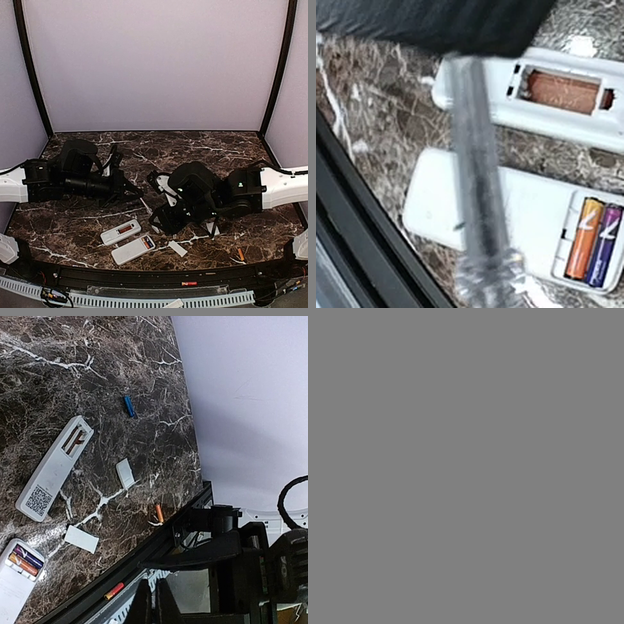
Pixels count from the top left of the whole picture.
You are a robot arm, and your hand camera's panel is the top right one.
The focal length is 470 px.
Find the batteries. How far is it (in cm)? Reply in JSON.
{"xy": [591, 242], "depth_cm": 23.8}
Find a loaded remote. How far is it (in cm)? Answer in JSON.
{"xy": [527, 211], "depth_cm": 24.9}
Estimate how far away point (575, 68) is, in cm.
26.0
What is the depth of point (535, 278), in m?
0.255
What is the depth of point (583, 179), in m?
0.262
